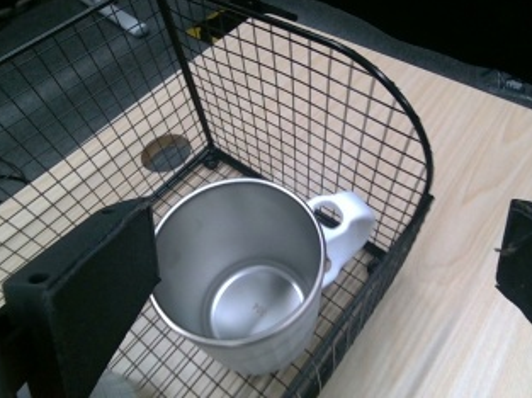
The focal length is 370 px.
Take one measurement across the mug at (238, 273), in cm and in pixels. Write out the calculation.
Actual size ≈ 8.7 cm
Opposite edges: (198, 346), (286, 190)
Size in the image = √((286 - 198)² + (346 - 190)²) = 179 px
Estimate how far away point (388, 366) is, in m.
0.244
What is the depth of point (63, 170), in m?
0.360
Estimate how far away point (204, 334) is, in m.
0.244
